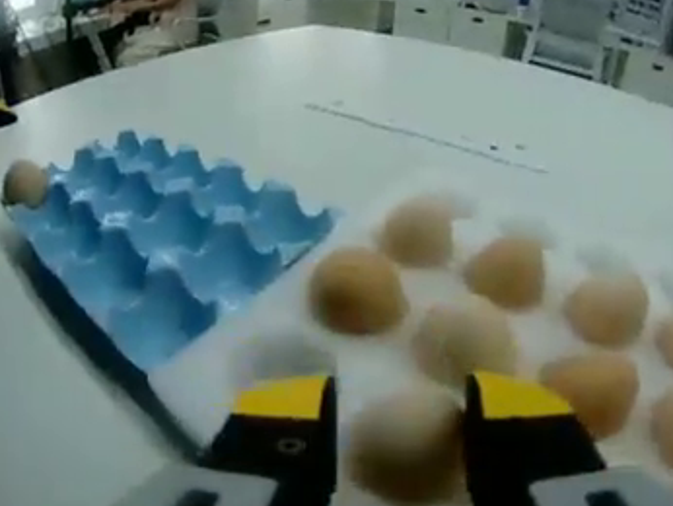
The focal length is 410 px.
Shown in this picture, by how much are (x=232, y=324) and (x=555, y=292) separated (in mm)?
149

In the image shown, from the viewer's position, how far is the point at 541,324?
0.165 meters

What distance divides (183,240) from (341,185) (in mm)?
141

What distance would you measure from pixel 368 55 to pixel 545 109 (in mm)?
380

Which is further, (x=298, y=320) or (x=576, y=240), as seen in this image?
(x=576, y=240)

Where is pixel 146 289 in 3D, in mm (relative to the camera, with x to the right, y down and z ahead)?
(-94, 20, 186)

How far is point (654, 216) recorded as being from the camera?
292 millimetres

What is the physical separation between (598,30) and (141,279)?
8.252 ft

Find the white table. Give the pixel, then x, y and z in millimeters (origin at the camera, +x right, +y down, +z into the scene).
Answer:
[592, 152], at (298, -111, 400)

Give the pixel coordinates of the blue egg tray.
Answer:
(164, 248)

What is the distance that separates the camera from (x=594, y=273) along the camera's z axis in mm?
169

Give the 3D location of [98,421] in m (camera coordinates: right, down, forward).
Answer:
(-0.112, 0.081, 0.155)

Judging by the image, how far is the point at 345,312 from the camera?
0.167m

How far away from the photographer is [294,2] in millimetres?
2780

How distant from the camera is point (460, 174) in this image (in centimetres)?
34.4

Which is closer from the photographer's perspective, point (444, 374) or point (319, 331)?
point (444, 374)

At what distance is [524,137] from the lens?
0.427 metres

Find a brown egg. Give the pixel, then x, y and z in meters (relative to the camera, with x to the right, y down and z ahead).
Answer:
(405,440), at (0.019, 0.060, 0.118)

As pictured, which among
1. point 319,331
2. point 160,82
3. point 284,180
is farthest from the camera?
point 160,82

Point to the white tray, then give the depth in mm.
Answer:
[242,361], 154 mm

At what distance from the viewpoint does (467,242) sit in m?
0.211
